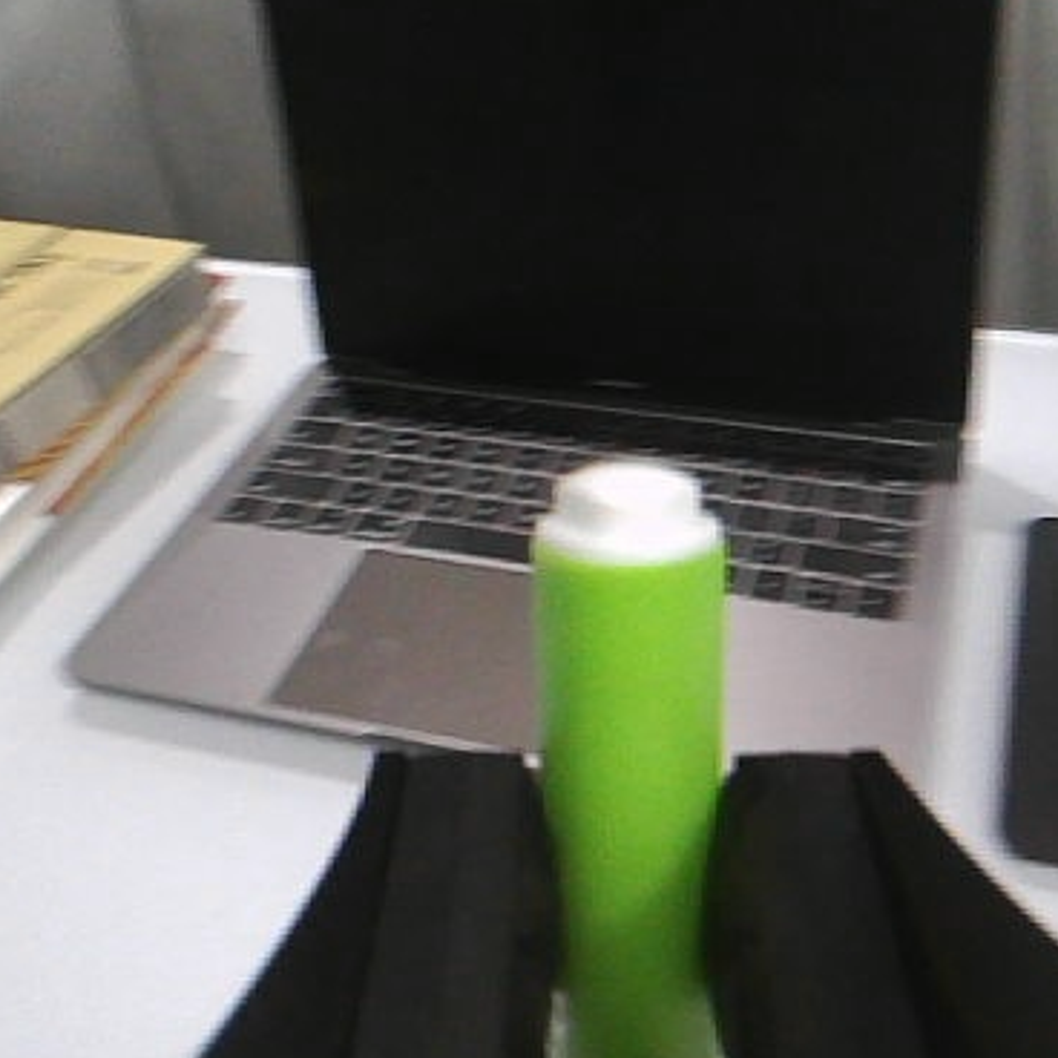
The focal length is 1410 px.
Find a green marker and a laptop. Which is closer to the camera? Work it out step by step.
Green marker: at (625, 550), depth ≈ 9.9 cm
Laptop: at (636, 153), depth ≈ 56.7 cm
Compare the depths: 9.9 < 56.7
Answer: green marker
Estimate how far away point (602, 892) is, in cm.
10.7
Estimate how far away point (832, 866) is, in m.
0.099
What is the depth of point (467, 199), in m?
0.600
